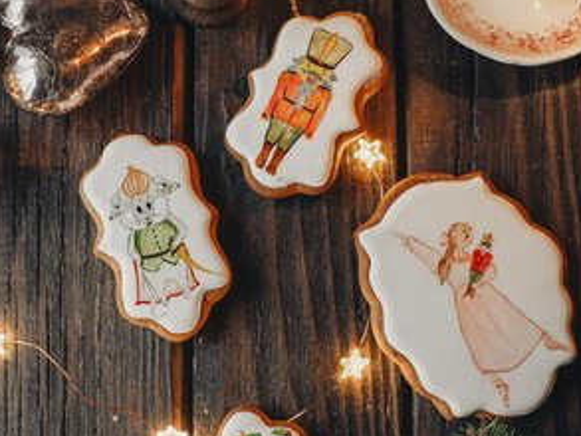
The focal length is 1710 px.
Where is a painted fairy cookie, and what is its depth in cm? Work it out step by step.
Location: (466, 296)
Endpoints: (405, 181), (530, 411)
Span in the image = √((530 - 405)² + (411 - 181)²) = 262 px
Real span ≈ 10.4 cm
Depth = focal length × real span / span in the image = 1710 × 10.4 / 262 = 67.9 cm
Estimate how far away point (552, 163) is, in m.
0.691
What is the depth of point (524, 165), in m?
0.691
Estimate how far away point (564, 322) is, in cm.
67.3
